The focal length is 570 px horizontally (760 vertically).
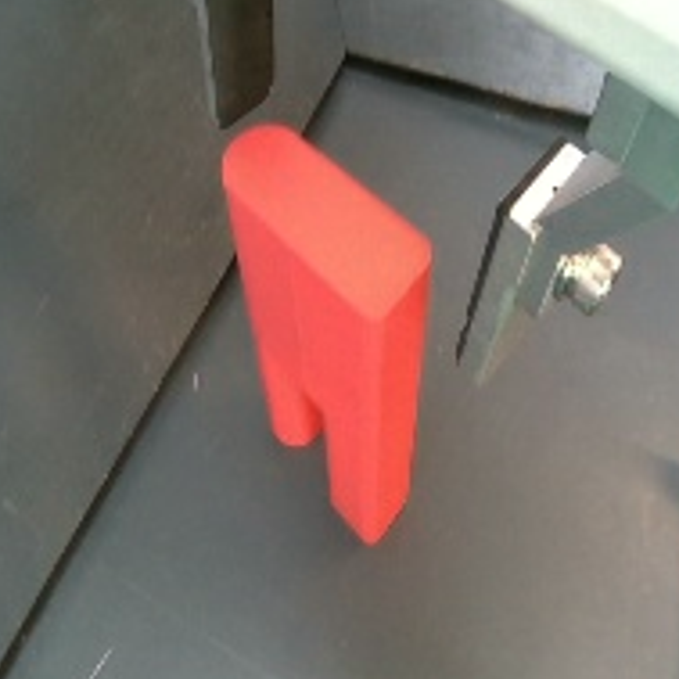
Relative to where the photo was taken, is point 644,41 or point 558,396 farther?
point 558,396

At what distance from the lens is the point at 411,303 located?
0.446ft

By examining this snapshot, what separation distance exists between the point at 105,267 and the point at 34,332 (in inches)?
1.34

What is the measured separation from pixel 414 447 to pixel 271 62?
122 mm

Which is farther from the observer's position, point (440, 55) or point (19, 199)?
point (440, 55)

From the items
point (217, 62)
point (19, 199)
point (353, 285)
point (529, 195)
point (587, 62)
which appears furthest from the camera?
point (587, 62)

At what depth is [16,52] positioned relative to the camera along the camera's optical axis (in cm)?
20.7

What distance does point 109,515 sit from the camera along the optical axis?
0.709 ft

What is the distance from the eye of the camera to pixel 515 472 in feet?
0.724

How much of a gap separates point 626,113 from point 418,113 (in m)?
0.239

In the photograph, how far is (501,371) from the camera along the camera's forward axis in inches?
9.49

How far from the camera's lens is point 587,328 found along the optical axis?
0.821ft

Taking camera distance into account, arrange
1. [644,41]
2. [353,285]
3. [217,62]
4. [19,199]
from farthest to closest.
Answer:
[19,199]
[217,62]
[353,285]
[644,41]

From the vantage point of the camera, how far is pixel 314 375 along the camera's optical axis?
0.549ft

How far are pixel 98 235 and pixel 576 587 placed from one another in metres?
0.205

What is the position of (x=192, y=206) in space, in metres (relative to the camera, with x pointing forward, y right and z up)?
(0.252, -0.067, 0.045)

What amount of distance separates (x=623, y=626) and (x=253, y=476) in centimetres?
13.6

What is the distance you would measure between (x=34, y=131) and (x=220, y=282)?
94mm

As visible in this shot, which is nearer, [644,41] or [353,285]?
[644,41]

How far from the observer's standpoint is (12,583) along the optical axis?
7.43 inches

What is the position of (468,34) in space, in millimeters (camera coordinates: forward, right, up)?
(315, 72, 129)

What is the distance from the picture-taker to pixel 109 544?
0.692ft

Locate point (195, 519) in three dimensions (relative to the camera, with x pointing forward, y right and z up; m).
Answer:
(0.215, -0.055, -0.052)
